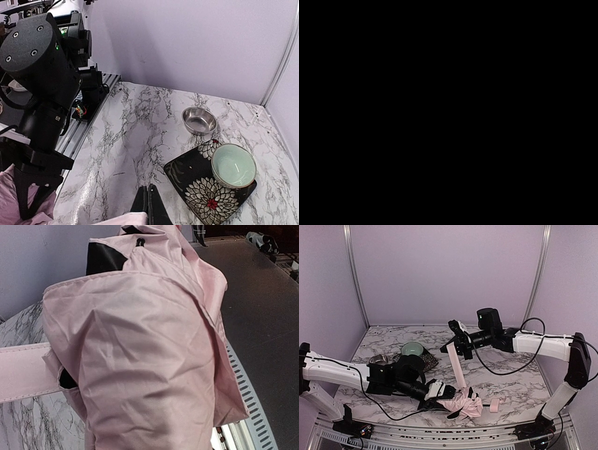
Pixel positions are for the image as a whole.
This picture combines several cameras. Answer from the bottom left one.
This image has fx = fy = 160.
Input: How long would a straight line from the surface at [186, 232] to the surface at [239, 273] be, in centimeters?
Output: Around 28.1 cm.
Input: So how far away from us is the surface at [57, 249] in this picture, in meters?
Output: Around 0.462 m.
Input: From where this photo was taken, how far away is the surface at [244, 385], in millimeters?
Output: Around 231 mm.
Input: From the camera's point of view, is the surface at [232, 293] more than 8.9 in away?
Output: Yep.
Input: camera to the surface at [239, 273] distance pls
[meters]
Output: Around 0.408 m.
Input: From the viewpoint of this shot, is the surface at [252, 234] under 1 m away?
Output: Yep.
